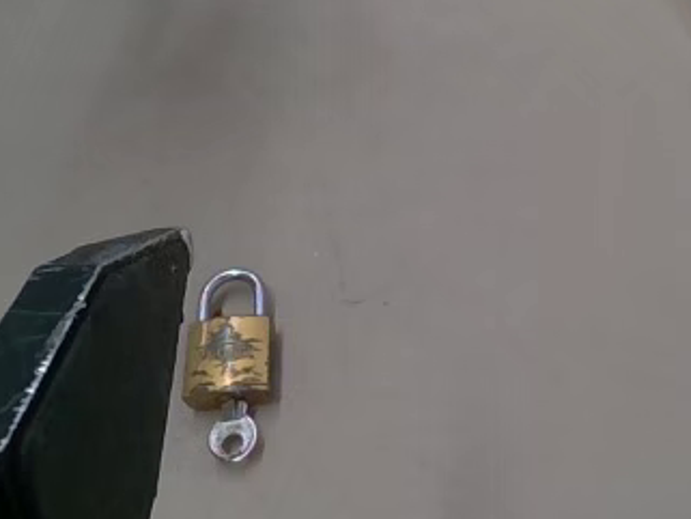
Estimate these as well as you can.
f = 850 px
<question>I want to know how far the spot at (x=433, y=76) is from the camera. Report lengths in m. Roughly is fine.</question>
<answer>0.30 metres.</answer>
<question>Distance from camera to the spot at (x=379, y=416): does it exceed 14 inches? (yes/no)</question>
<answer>No</answer>
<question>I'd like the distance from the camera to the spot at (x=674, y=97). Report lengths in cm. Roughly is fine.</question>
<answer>It's roughly 28 centimetres from the lens.</answer>
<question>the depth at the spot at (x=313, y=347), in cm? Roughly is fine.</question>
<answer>That's 24 centimetres.</answer>
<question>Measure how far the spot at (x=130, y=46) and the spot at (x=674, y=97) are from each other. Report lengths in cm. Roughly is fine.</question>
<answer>It comes to 20 centimetres.</answer>
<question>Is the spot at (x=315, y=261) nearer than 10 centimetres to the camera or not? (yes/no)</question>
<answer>No</answer>
